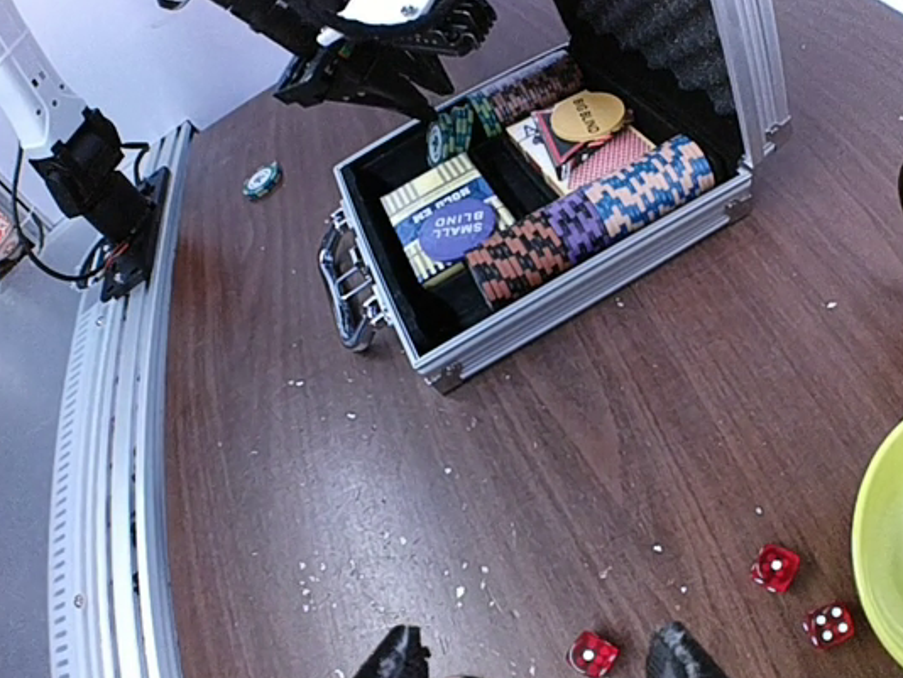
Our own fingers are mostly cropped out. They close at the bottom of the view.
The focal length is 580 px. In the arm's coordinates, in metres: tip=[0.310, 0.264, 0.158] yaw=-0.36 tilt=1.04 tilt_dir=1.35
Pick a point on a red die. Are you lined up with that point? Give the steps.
Red die: at (592, 653)
Where the gripper would land if it went straight down: (619, 672)
Gap right in the picture ~ -0.008 m
Gap up in the picture ~ 0.008 m
Picture right, in the arm's axes = (cos(yaw), sin(yaw)) = (cos(-0.36), sin(-0.36)) = (0.936, -0.352)
Picture up, in the arm's axes = (-sin(yaw), cos(yaw)) = (0.352, 0.936)
Move = gap right * picture right + gap up * picture up = -0.008 * (0.936, -0.352) + 0.008 * (0.352, 0.936) = (-0.005, 0.010) m
New position = tip + move = (0.310, 0.264) + (-0.005, 0.010) = (0.305, 0.274) m
Length of the move = sqrt((-0.005)**2 + 0.010**2) = 0.011 m
Lined up (within 0.02 m)? 0.011 < 0.02, so yes
